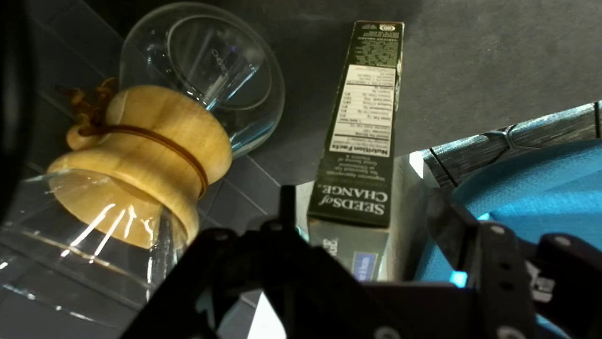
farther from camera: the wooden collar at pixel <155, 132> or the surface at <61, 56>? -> the surface at <61, 56>
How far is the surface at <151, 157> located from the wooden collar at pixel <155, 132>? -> 2.0 cm
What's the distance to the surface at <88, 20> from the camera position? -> 30.0 cm
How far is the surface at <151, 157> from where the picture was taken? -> 19.7 cm
